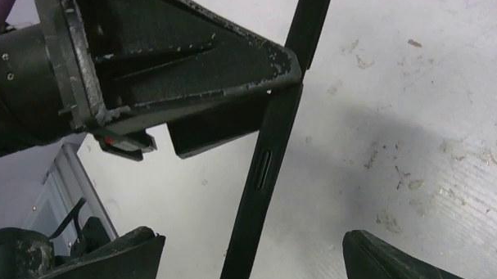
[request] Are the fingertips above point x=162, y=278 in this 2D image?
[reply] Yes
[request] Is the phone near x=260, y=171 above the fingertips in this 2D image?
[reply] Yes
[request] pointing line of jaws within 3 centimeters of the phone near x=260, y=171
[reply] Yes
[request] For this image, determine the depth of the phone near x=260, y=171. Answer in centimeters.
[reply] 14.8
